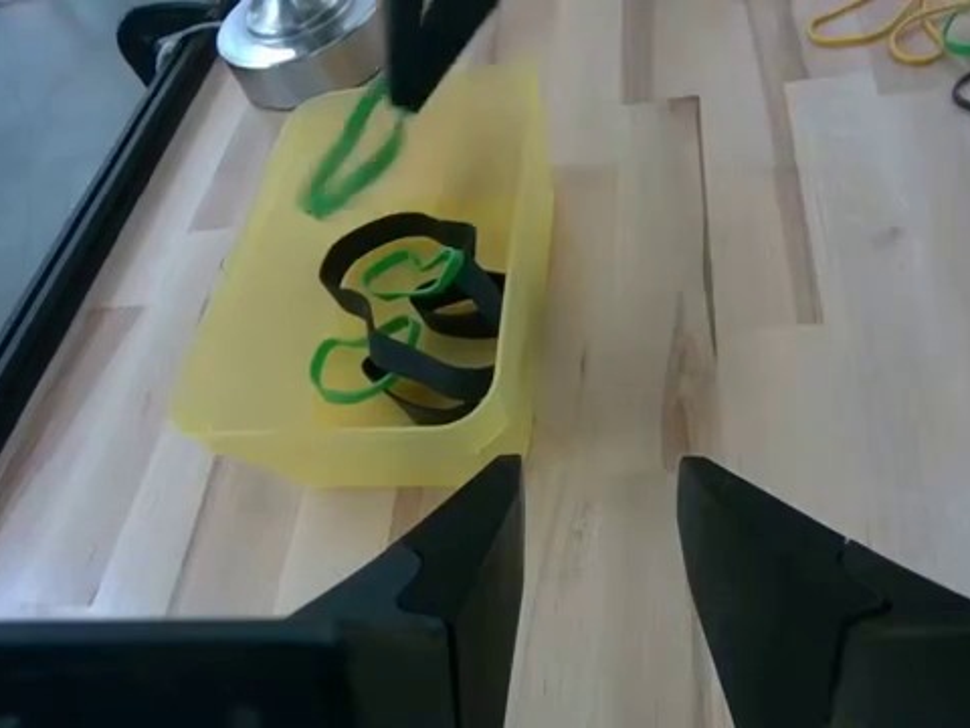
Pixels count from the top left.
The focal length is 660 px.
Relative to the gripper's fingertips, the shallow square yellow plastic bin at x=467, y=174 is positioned 51 millimetres left, 34 millimetres up and 262 millimetres forward.
